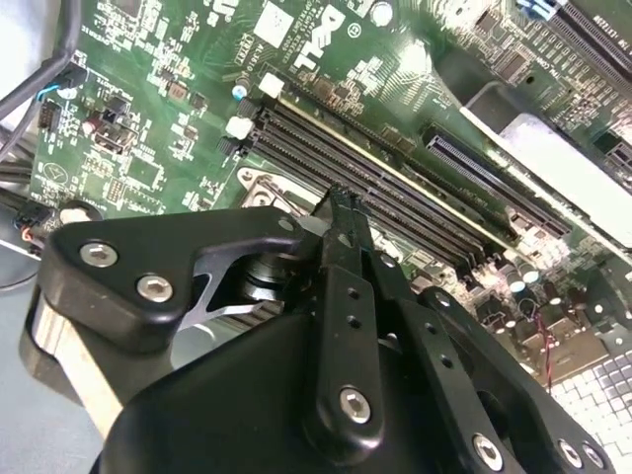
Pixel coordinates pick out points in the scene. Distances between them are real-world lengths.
how far away is the spot at pixel x=311, y=318 from the spot at pixel x=341, y=68
Roughly is fine. Answer in a sentence.
The vector from the spot at pixel x=341, y=68 to the spot at pixel x=311, y=318 has a length of 0.11 metres.

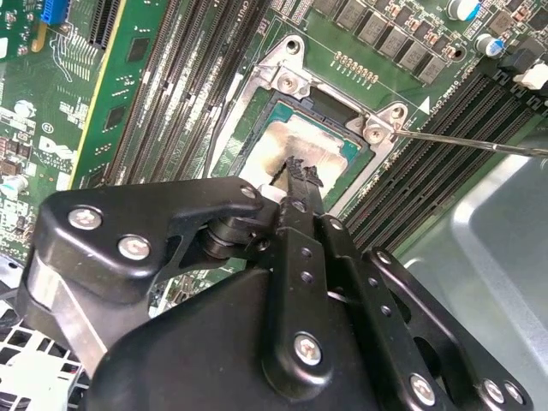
how far away is the spot at pixel x=268, y=318 from the spot at pixel x=223, y=119
Roughly is fine. Answer in a sentence.
The vector from the spot at pixel x=223, y=119 to the spot at pixel x=268, y=318 has a length of 0.11 metres.

